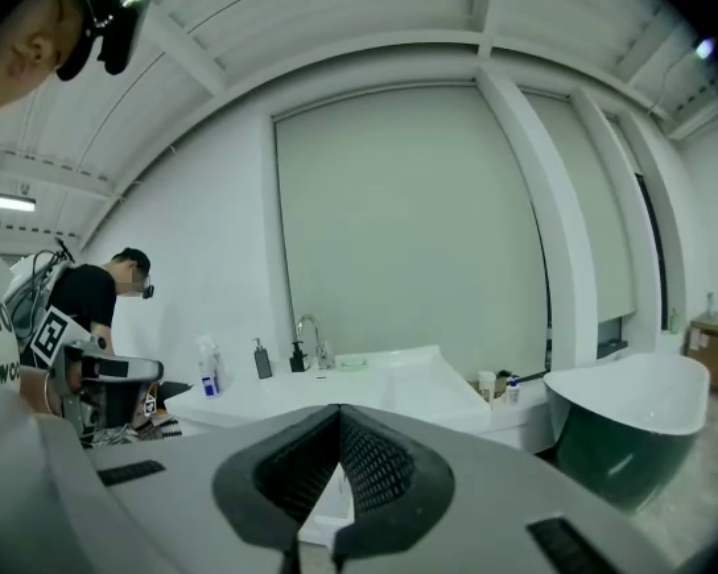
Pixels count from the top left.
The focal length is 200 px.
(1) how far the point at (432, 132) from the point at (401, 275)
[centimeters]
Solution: 92.5
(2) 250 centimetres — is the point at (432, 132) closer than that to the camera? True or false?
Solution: True
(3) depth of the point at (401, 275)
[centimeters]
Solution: 104.7
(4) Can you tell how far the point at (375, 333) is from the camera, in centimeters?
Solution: 105.1
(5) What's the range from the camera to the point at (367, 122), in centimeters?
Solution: 111.6
